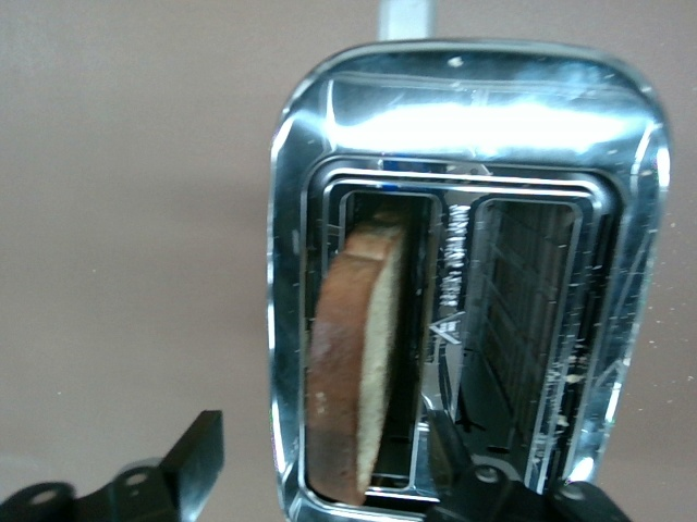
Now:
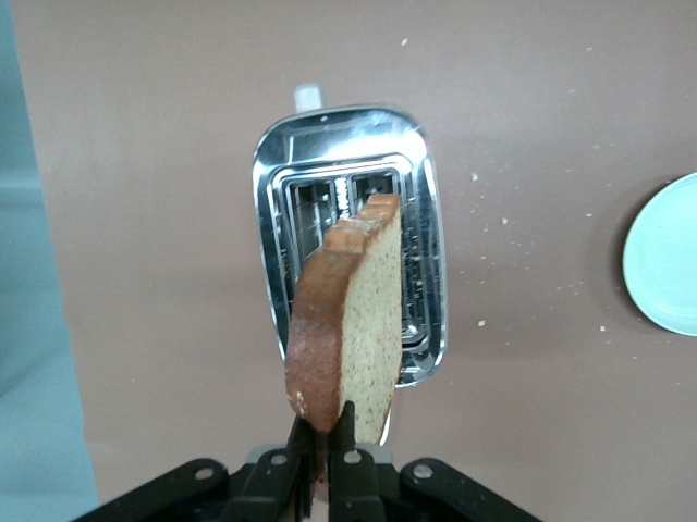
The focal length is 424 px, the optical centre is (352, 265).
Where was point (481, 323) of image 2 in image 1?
hidden
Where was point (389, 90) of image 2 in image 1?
[511, 31]
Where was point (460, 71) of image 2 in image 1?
[639, 16]
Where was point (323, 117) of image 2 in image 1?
[455, 60]
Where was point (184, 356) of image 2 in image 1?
[133, 373]
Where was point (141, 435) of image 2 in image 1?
[64, 460]
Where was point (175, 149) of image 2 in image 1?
[148, 69]
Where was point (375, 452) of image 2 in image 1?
on the gripper
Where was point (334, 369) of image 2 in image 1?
moved
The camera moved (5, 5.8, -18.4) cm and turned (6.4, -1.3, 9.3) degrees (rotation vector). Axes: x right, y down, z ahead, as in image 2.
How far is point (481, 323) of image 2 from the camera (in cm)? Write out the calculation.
In image 1: hidden, so can't triangulate
Depth: about 54.0 cm
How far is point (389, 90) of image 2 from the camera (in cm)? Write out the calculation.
In image 1: (511, 31)
Lens distortion: small
With the camera's turn undone = (511, 31) rotated by (-6.4, 1.3, -9.3) degrees = (478, 66)
Disparity in x = 478 - 389 = 89 px
Pixels from centre = 478 - 352 = 126 px
Depth = (focal length * move right - pixels from centre * move ahead) / disparity = (424 * 5 - 126 * (-18.4)) / 89 = (2120 - (-2318.4)) / 89 = 4438.4 / 89 = 49.9 cm
